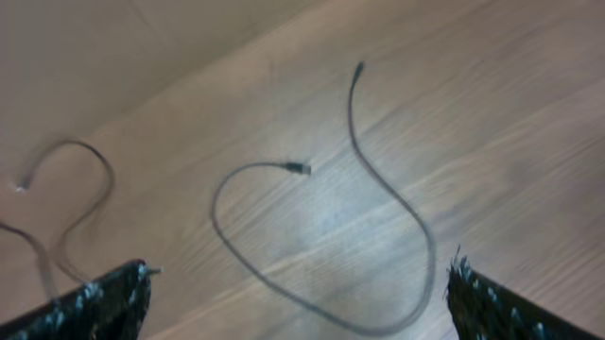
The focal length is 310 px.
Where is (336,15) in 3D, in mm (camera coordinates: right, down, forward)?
(60, -285, 562)

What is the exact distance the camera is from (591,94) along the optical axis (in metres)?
0.470

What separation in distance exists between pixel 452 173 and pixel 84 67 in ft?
1.900

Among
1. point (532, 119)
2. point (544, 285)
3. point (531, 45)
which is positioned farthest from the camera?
point (531, 45)

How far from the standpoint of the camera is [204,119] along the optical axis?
0.534 metres

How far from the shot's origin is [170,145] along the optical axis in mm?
527

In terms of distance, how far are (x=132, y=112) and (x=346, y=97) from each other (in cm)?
38.4

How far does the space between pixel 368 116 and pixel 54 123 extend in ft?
1.730

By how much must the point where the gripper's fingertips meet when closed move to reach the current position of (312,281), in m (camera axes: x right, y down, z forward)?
(0.014, 0.127, 0.347)

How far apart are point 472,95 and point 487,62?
0.068 m

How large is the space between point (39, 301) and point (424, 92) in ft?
2.292

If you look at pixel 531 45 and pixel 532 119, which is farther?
pixel 531 45

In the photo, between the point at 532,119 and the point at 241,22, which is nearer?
the point at 532,119

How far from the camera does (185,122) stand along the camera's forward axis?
53.7 centimetres

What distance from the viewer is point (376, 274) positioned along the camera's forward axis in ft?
1.426

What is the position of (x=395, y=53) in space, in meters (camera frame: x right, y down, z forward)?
(0.158, -0.202, 0.527)

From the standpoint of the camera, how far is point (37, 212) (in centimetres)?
52.0

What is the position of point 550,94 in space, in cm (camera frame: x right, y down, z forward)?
(38.7, -11.9, 47.7)

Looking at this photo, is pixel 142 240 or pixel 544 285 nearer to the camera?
pixel 544 285

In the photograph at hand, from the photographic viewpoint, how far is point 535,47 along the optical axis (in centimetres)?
50.1

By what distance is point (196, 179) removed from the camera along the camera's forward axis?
0.505m

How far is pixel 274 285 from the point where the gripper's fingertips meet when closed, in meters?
0.377

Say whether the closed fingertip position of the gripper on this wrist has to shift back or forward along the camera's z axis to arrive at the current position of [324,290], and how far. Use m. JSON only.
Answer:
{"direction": "forward", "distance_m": 0.341}

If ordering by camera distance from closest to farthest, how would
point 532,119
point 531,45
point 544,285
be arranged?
1. point 544,285
2. point 532,119
3. point 531,45

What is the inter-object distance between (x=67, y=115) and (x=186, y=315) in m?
0.388

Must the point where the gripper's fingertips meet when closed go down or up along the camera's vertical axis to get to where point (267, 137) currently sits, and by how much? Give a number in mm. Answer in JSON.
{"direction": "up", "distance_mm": 89}

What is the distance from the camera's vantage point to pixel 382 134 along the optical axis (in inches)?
19.29
